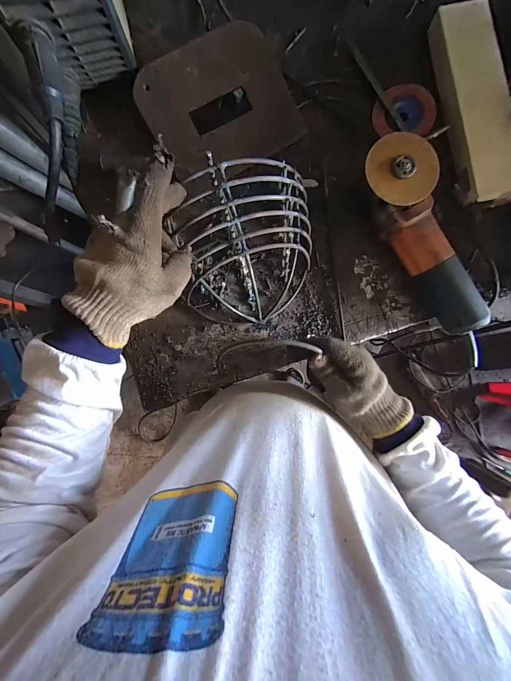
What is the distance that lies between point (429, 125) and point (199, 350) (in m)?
0.501

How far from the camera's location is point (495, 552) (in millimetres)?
280

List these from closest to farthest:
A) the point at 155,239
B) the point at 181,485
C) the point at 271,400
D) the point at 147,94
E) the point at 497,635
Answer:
the point at 497,635, the point at 181,485, the point at 155,239, the point at 271,400, the point at 147,94

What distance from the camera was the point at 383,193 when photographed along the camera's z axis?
0.374m

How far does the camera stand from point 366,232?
18.17 inches

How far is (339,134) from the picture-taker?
467 millimetres

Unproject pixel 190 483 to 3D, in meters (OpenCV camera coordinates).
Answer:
(-0.053, 0.116, 0.232)

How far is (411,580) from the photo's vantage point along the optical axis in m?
0.174

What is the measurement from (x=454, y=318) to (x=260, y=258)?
29.4 centimetres

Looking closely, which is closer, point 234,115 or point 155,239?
point 155,239

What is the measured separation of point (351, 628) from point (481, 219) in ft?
1.727

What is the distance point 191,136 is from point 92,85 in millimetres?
158

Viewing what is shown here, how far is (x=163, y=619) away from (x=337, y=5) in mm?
784

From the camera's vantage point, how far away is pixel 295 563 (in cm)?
17.9

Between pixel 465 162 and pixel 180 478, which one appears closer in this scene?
pixel 180 478

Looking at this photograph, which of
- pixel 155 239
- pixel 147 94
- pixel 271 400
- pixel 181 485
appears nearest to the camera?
pixel 181 485

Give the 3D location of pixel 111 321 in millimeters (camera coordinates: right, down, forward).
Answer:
(-131, -17, 261)

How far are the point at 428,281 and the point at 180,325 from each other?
1.245 feet

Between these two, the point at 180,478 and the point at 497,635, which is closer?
the point at 497,635

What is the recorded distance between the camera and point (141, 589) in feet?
0.521

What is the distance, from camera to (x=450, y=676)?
0.138 meters

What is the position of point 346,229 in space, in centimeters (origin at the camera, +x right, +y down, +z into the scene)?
(14.6, -17.9, 46.1)

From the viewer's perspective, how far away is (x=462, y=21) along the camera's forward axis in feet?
1.396
